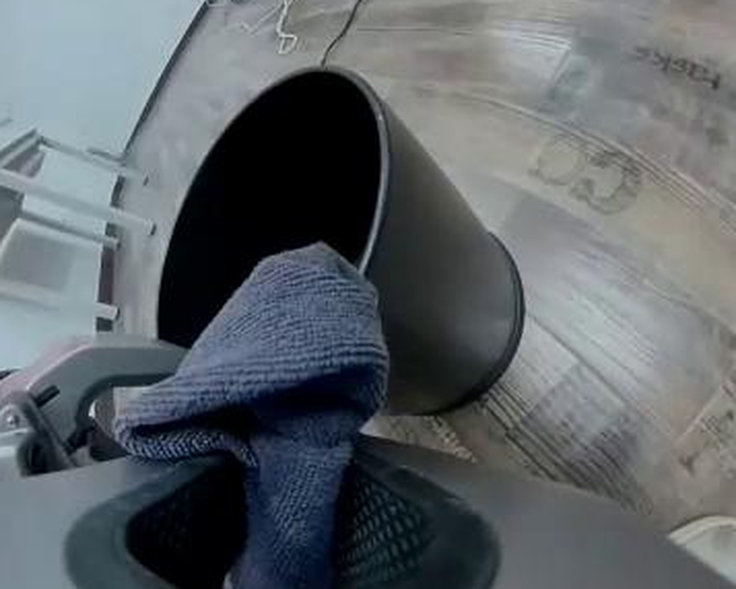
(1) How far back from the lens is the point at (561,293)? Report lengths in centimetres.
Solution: The point at (561,293) lies at roughly 28.9cm from the camera.
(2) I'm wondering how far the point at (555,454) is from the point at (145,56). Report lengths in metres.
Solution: The segment joining the point at (145,56) and the point at (555,454) has a length of 3.768m.
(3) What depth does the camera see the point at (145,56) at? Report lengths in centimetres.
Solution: In camera coordinates, the point at (145,56) has a depth of 203.2cm.
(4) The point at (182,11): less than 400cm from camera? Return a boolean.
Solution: True
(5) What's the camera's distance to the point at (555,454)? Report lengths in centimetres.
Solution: The point at (555,454) appears at a camera distance of 25.8cm.
